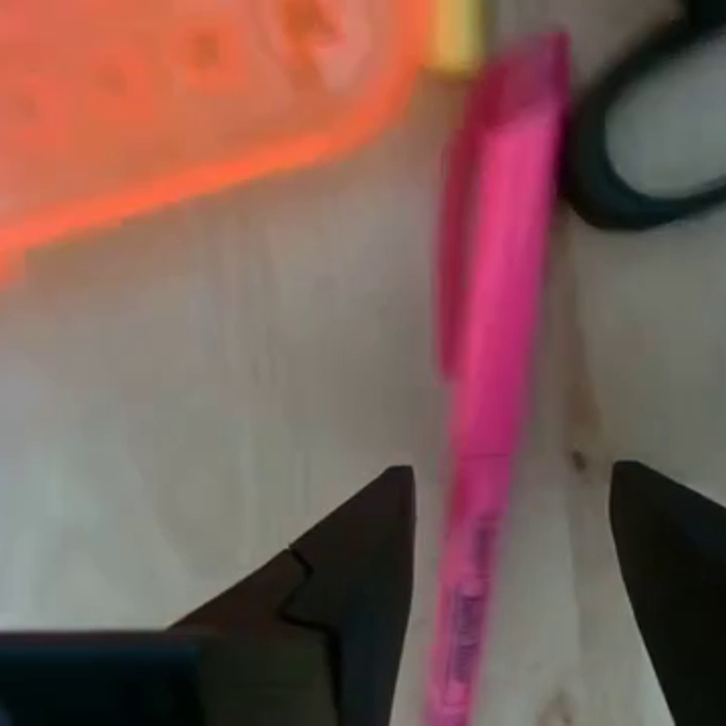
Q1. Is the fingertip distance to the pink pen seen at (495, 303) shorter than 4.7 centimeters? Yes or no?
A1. yes

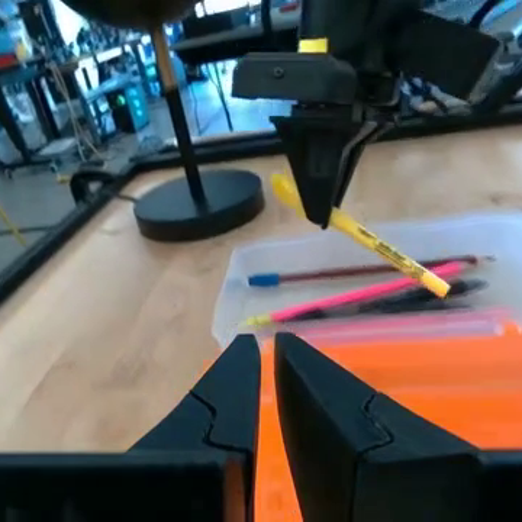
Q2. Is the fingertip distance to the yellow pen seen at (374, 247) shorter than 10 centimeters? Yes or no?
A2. no

